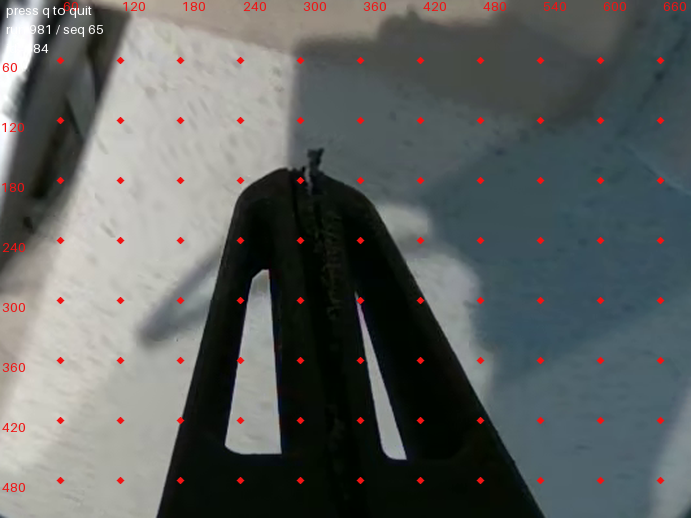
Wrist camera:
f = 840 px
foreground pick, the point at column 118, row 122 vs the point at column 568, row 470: point at column 118, row 122
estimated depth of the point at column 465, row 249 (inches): 12.2
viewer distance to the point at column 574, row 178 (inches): 11.8
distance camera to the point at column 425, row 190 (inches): 11.7
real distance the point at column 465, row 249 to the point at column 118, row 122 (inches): 5.1
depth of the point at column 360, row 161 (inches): 11.5
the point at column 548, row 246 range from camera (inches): 12.3
